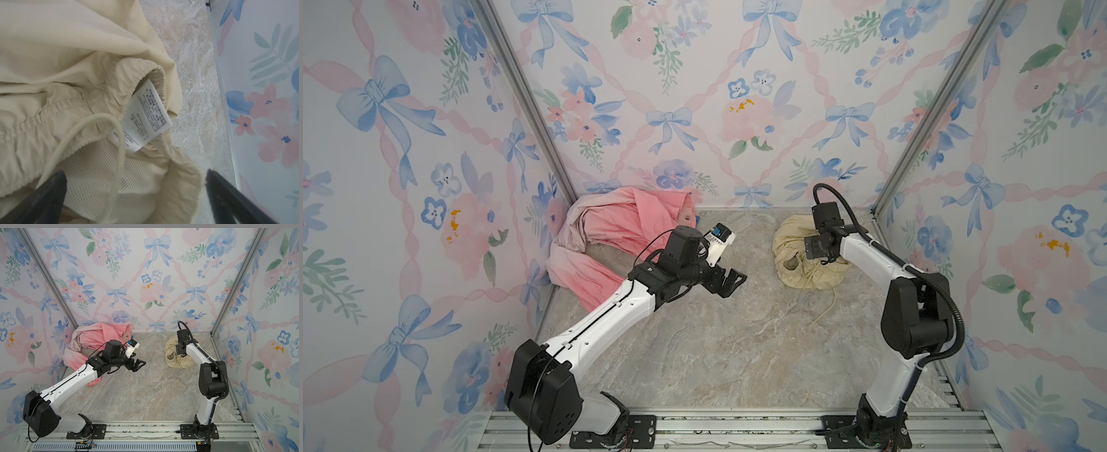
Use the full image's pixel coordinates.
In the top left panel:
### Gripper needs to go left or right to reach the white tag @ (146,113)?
My answer: right.

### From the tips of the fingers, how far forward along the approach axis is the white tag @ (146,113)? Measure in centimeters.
Estimated 4.7cm.

